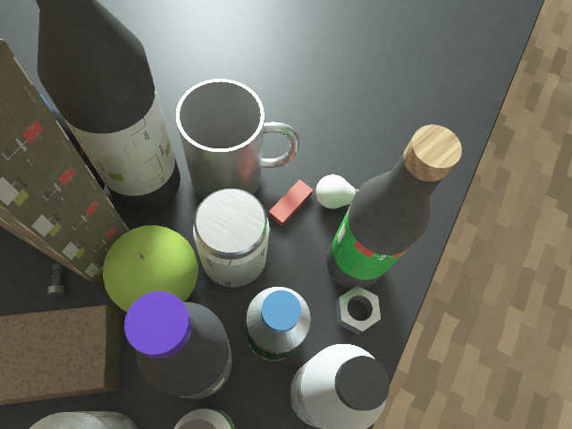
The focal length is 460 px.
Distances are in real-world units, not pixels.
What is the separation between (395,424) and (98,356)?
0.815 metres

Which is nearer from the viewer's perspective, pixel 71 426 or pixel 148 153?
pixel 71 426

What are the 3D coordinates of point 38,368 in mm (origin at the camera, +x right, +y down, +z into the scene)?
(-203, 127, 377)

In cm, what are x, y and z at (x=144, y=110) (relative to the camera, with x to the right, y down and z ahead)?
(-11.0, -8.1, 35.5)

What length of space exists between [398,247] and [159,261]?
19.8 centimetres

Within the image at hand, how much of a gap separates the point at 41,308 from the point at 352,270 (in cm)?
30.0

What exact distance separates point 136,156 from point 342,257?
0.663 feet

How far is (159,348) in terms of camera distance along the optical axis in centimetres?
21.5

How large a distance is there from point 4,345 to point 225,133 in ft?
0.937

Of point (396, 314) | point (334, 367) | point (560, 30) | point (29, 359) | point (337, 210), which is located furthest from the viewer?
point (560, 30)

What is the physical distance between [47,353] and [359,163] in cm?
36.6

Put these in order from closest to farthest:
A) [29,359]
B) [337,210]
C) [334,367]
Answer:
[334,367], [29,359], [337,210]

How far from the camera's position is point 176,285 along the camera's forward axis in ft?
1.300

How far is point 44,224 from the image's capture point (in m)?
0.316

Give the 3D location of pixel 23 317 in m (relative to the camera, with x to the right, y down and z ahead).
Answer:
(-0.224, 0.088, 0.392)

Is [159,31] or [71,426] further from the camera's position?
[159,31]

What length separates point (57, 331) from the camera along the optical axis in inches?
15.33

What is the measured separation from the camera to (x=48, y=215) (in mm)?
316

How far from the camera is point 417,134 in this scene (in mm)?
274

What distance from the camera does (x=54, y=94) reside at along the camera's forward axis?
1.039 ft

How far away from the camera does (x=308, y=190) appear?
501 mm

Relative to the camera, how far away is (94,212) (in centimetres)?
36.8
